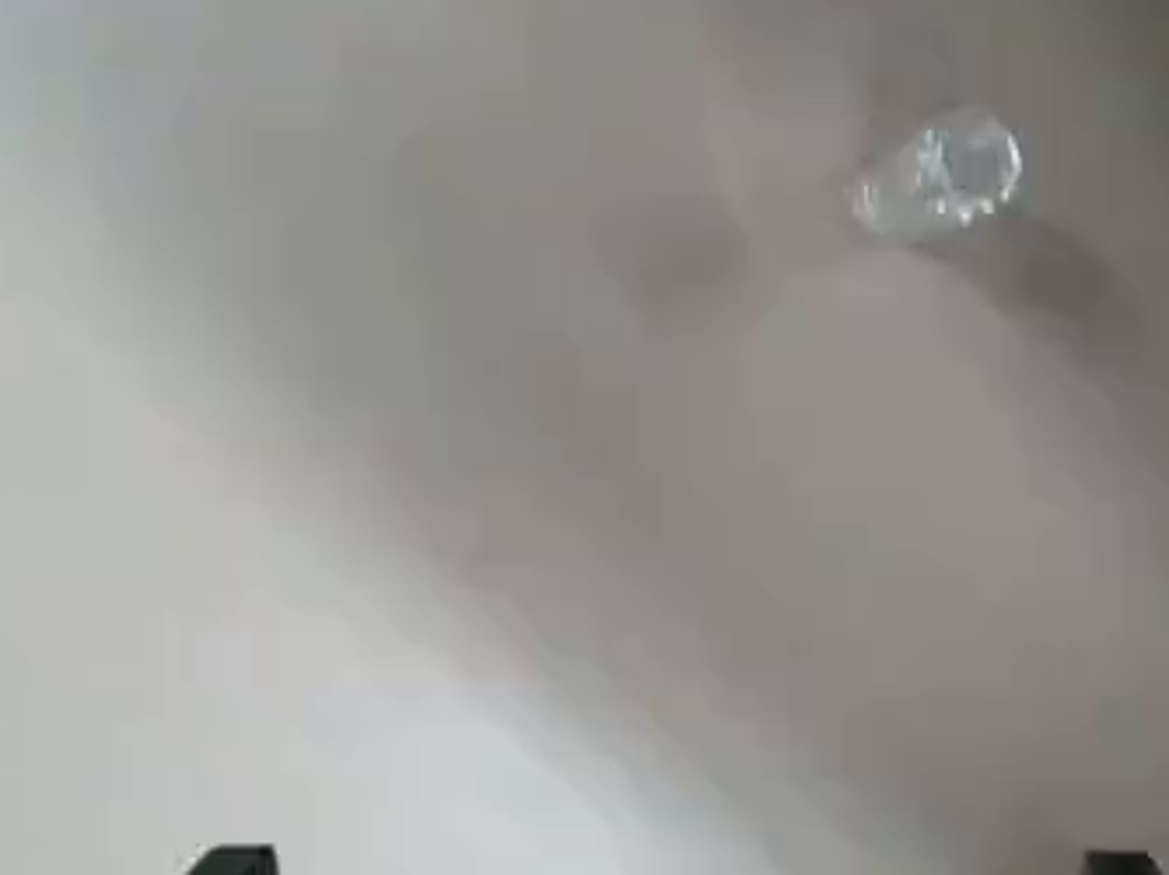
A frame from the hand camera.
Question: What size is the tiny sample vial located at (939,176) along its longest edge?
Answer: 5.5 cm.

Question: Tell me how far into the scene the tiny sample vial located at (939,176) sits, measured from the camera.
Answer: 40.3 cm.

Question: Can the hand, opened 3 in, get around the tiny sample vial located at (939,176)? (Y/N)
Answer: Y.

